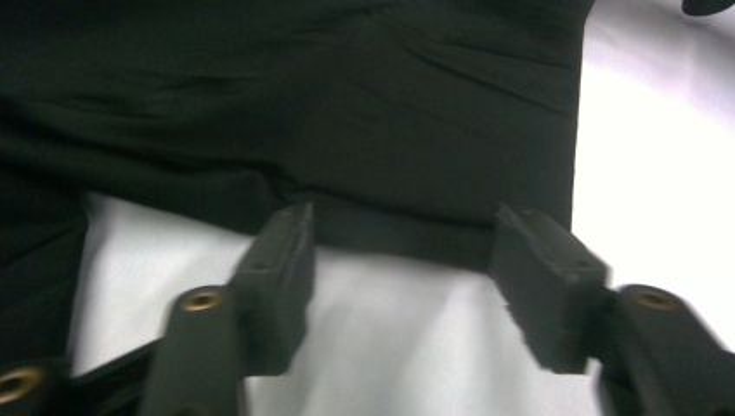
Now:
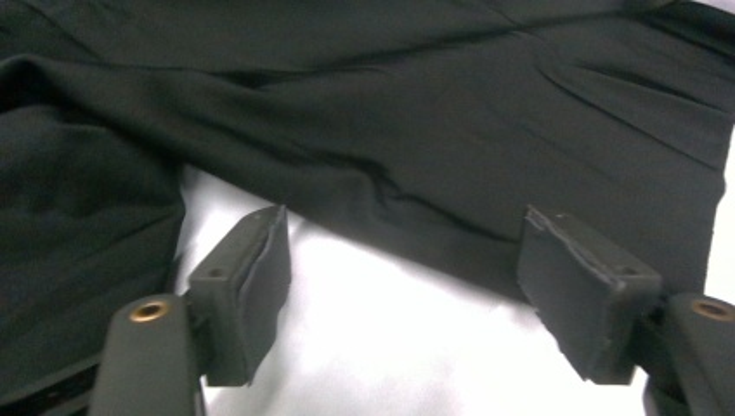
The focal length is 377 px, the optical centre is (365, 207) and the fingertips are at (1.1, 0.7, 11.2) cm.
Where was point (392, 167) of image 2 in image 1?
[286, 163]
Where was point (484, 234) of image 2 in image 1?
[391, 211]
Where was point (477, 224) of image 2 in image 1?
[383, 203]
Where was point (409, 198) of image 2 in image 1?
[307, 189]
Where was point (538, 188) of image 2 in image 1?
[426, 157]
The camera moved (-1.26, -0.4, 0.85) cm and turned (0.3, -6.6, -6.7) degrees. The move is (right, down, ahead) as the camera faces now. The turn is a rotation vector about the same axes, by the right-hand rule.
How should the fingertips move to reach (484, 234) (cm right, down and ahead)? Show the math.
Match in image 1: (391, 211)
Lens distortion: small
Corrected for the turn = (391, 211) rotated by (-0.3, 6.6, 6.7) degrees = (434, 219)
Parallax in x = 434 - 484 = -50 px
Pixels from centre = 434 - 365 = 69 px
Depth = (focal length * move right - pixels from centre * move ahead) / parallax = (377 * (-1.26) - 69 * 0.85) / (-50) = (-475.02 - 58.65) / (-50) = -533.67 / (-50) = 10.7 cm
Right of the camera = (x - centre x) * depth / focal length = (484 - 365) * 10.7 / 377 = 3.4 cm
Down from the camera = (y - centre y) * depth / focal length = (234 - 207) * 10.7 / 377 = 0.8 cm
Offset = (right, down, depth) - fingertips = (3.4, 0.8, 10.7) - (1.1, 0.7, 11.2) = (2.3, 0.1, -0.5) cm
If I closed now, would that point be between the fingertips? maybe
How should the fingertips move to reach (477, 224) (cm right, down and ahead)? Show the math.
Match in image 1: (383, 203)
Lens distortion: small
Corrected for the turn = (383, 203) rotated by (-0.3, 6.6, 6.7) degrees = (427, 210)
Parallax in x = 427 - 477 = -50 px
Pixels from centre = 427 - 365 = 62 px
Depth = (focal length * move right - pixels from centre * move ahead) / parallax = (377 * (-1.26) - 62 * 0.85) / (-50) = (-475.02 - 52.7) / (-50) = -527.72 / (-50) = 10.6 cm
Right of the camera = (x - centre x) * depth / focal length = (477 - 365) * 10.6 / 377 = 3.1 cm
Down from the camera = (y - centre y) * depth / focal length = (224 - 207) * 10.6 / 377 = 0.5 cm
Offset = (right, down, depth) - fingertips = (3.1, 0.5, 10.6) - (1.1, 0.7, 11.2) = (2.0, -0.2, -0.6) cm
If I closed now, would that point be between the fingertips? maybe
